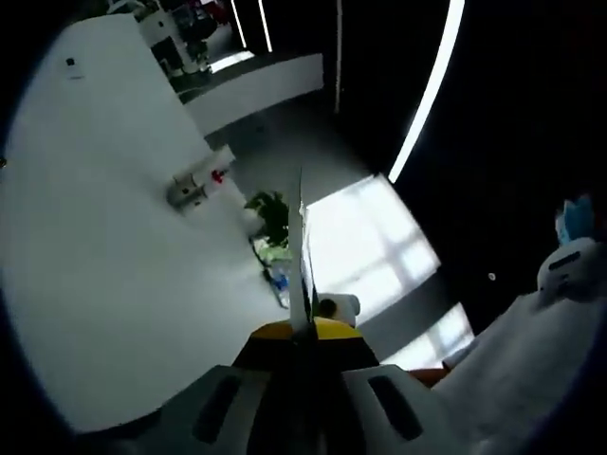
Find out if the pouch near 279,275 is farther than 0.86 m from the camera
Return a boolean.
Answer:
true
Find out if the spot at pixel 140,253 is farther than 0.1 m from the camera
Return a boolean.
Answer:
true
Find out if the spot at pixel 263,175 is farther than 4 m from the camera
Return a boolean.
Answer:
false
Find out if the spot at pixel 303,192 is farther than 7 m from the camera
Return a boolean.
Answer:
false
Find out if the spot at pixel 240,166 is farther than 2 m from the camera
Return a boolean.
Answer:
true
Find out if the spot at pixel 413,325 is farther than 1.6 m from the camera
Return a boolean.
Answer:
true
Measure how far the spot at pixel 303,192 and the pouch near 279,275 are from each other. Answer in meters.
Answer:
1.97 m
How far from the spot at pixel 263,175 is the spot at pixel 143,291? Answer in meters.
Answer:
2.98 m
